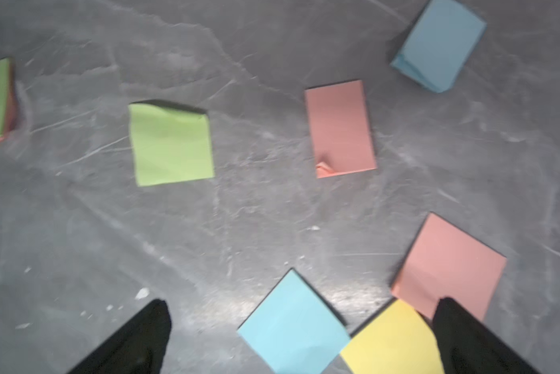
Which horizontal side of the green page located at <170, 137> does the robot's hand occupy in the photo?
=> right
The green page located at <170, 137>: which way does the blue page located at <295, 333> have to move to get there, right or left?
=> left
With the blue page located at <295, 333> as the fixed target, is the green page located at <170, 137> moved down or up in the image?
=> down
